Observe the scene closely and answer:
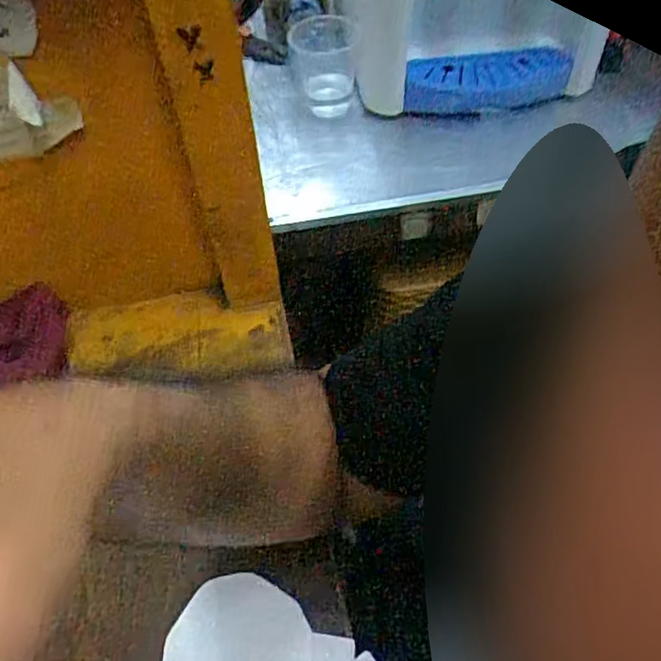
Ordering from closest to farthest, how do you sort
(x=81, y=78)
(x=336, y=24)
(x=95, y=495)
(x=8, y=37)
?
(x=95, y=495) → (x=8, y=37) → (x=81, y=78) → (x=336, y=24)

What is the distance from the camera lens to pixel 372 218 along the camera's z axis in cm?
69.4

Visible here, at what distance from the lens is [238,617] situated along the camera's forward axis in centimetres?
42.9

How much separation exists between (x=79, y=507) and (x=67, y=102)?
0.373 meters

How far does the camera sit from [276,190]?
0.718 metres

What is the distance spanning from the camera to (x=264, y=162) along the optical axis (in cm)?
76.5

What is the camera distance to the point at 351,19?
2.579ft

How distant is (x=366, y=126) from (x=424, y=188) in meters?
0.134

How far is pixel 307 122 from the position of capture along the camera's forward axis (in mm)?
782

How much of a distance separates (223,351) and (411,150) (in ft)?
1.166

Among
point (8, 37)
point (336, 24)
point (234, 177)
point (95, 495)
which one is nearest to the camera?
point (95, 495)

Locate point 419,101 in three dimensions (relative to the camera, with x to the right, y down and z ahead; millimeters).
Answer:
(113, -290, 770)

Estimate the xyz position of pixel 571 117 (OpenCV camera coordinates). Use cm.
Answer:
(31.8, -28.1, 80.2)

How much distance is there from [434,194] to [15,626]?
0.647 m

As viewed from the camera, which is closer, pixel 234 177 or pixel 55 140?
pixel 55 140

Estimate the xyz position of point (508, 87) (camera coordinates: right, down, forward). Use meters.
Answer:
(0.232, -0.316, 0.792)

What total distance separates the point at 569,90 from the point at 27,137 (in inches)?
25.82

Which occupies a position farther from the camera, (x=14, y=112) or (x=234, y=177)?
(x=234, y=177)

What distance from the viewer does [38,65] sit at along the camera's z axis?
41.5cm

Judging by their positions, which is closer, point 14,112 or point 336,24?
point 14,112

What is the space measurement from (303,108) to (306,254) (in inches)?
8.81

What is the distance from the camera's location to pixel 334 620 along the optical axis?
40.8 cm

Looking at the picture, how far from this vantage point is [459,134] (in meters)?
0.761
